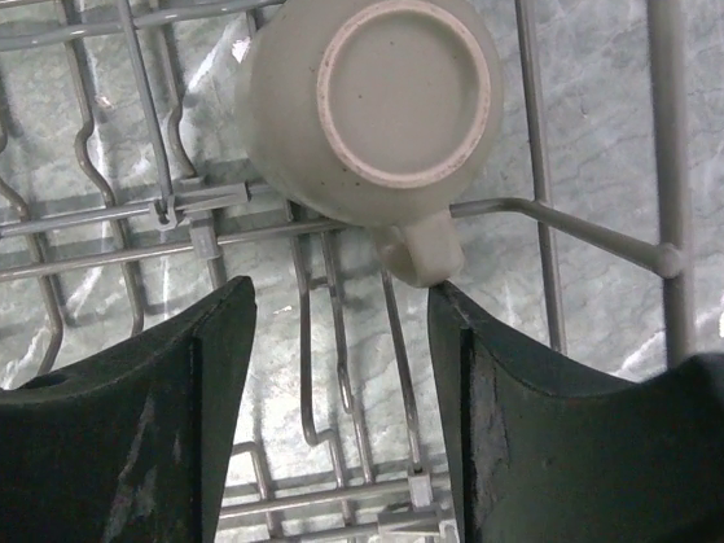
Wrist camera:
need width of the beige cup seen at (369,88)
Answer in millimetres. About 60 mm.
